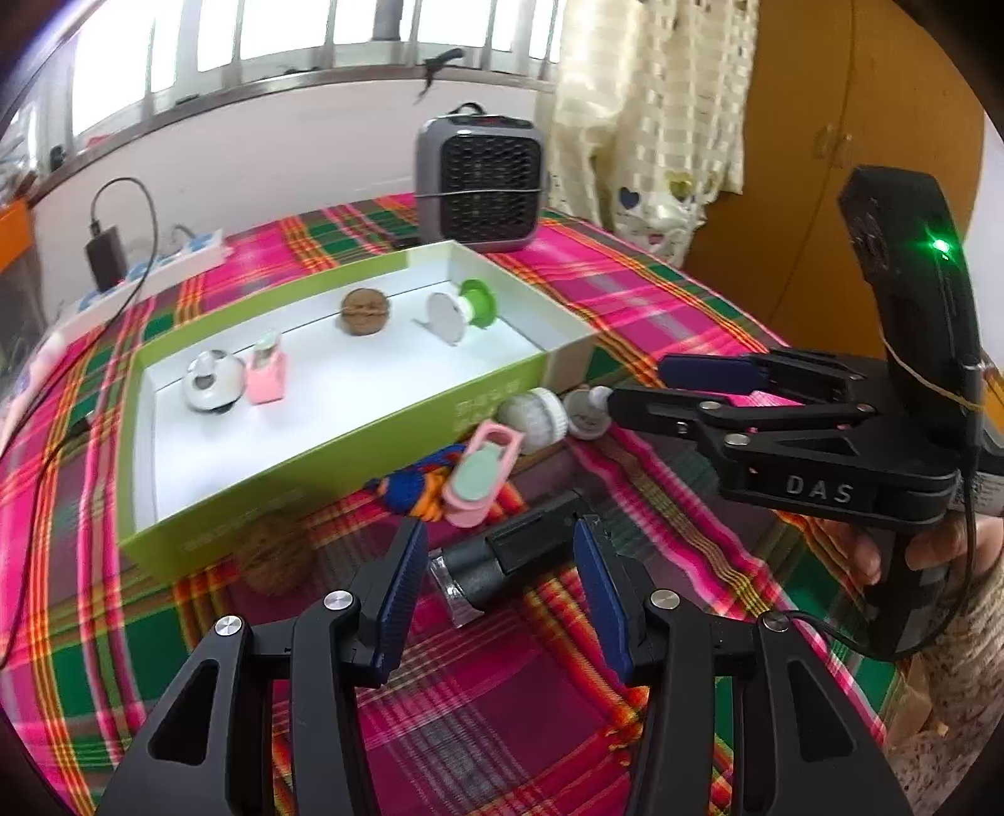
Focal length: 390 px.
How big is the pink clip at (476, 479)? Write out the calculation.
Actual size: about 4.6 cm
Edge pixels: (452, 523), (507, 426)
Size in the image = sqrt((507 - 452)^2 + (523 - 426)^2) = 112 px
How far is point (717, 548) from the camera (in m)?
0.151
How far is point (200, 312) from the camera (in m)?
0.241
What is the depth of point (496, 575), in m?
0.119
